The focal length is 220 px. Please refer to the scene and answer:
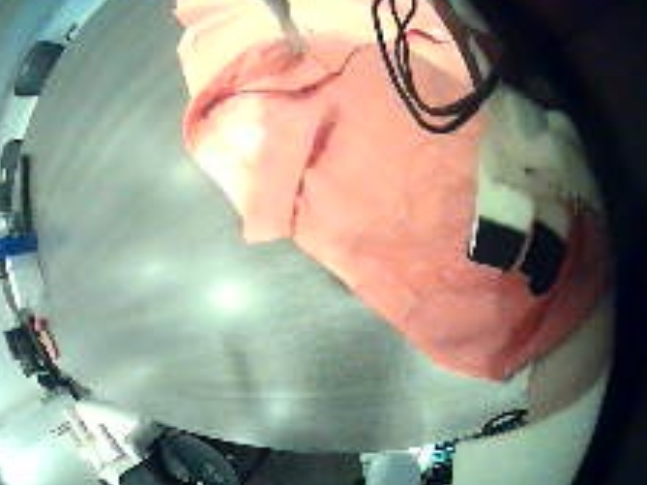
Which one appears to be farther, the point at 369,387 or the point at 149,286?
the point at 149,286

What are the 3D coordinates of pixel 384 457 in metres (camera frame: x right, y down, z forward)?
(0.142, 0.326, 0.262)

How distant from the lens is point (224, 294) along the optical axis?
22.1cm

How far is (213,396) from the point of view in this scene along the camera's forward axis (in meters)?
0.230

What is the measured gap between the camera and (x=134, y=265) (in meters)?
0.237

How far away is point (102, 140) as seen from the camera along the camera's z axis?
0.235m

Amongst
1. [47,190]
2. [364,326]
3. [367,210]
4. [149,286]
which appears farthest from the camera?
[47,190]

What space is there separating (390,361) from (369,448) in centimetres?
13.1

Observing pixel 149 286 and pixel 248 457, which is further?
pixel 248 457

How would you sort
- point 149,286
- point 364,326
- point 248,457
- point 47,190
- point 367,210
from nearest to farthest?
point 367,210, point 364,326, point 149,286, point 47,190, point 248,457

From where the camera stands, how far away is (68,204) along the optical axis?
25.8cm

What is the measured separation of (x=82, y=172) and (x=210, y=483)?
5.229 ft

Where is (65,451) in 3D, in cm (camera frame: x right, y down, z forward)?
(-349.4, 302.3, 52.4)

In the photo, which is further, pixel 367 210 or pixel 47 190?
pixel 47 190

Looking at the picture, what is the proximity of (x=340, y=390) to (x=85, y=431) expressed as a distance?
3.328 metres

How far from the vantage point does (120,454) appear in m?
0.690

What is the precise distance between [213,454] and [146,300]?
40.64 inches

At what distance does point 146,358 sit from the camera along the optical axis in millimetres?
245

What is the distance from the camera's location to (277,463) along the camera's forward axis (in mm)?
1065

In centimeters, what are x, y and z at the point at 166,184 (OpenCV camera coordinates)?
(-18.2, -8.4, 22.4)

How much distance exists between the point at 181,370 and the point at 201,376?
41 mm

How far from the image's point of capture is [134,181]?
230 mm

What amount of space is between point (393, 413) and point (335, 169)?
0.817 ft
